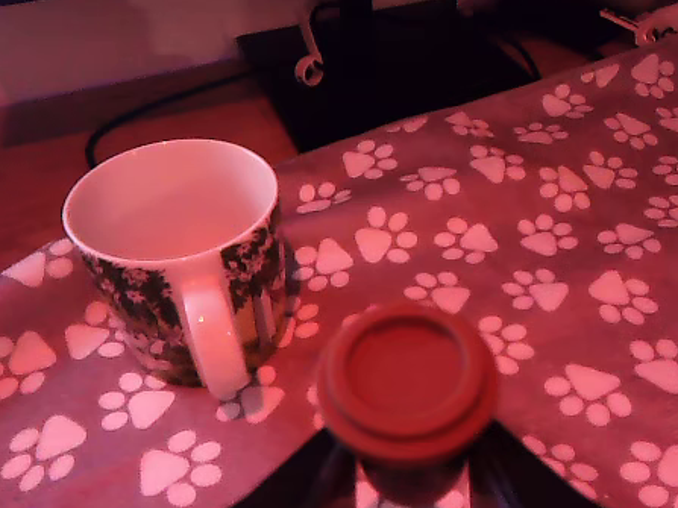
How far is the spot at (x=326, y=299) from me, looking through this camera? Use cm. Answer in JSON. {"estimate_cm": 33.6}
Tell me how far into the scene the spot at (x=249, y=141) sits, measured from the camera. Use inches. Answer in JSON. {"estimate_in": 17.8}
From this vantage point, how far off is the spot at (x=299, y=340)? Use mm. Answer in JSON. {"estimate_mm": 316}
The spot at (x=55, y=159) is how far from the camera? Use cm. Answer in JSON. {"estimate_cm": 44.9}
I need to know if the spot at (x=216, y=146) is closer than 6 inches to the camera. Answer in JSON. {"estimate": false}
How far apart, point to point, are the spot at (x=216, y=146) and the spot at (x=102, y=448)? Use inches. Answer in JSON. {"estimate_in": 5.3}
